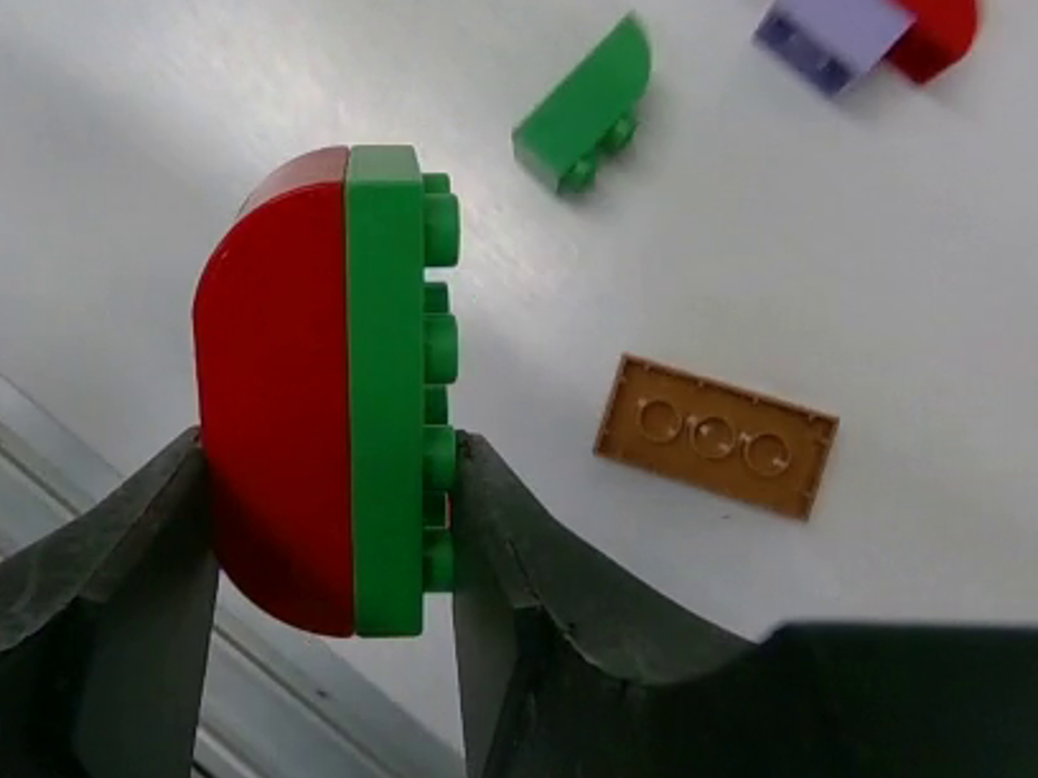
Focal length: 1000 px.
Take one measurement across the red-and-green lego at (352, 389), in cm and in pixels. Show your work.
Real size ≈ 3.4 cm
Edges: (200, 386), (444, 391)
Apparent size = sqrt((444 - 200)^2 + (391 - 386)^2) = 244 px
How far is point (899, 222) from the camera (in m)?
0.294
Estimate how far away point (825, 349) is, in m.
0.296
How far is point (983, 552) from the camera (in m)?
0.287
